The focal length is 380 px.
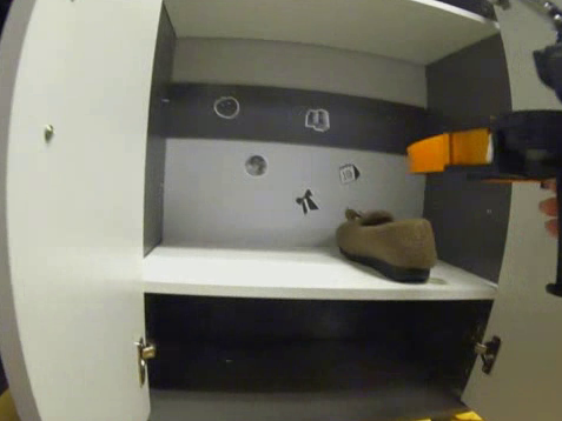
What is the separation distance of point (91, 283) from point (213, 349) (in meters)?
0.403

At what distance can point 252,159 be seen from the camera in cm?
67.3

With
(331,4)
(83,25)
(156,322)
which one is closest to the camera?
(83,25)

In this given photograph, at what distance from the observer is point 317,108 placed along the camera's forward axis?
68.3 cm

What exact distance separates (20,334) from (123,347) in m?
0.180

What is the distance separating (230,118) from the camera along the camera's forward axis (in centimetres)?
66.0

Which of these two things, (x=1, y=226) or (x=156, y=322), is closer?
(x=1, y=226)

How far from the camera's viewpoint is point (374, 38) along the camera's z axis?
0.614m

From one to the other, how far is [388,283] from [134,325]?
299 millimetres

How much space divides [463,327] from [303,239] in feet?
1.109

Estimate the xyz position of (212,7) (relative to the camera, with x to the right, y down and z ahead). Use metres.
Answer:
(-0.095, -0.376, 0.519)

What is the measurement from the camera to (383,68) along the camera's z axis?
69.6 centimetres

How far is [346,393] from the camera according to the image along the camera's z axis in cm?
46.9

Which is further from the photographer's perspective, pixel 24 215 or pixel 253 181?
pixel 253 181

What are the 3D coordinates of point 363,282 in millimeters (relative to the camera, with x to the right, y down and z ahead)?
(101, 97, 441)

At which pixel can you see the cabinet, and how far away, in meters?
(305, 11), 0.529 meters

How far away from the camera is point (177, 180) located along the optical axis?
653 millimetres

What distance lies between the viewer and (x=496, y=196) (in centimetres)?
49.5
